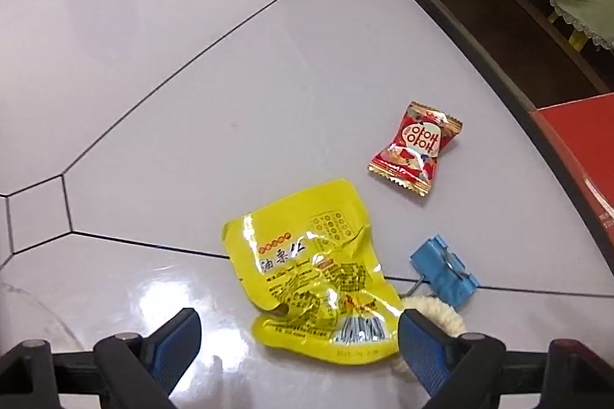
Would you mind estimating how wide the yellow packet at pixel (311, 269) is? (in centimeters) Answer in JSON. -> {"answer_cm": 7.3}
For this image, determine the depth of the table at pixel (193, 78). (in centimeters) Answer in JSON. -> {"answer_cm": 29.8}
